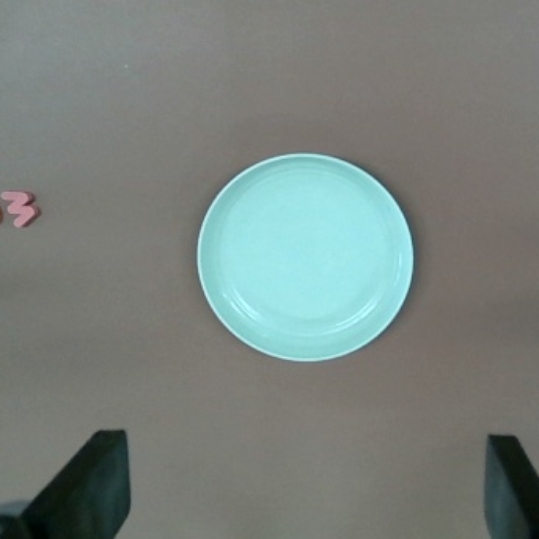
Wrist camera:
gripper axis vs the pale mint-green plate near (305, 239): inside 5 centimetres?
yes
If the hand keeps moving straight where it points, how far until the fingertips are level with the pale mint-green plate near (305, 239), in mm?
416 millimetres
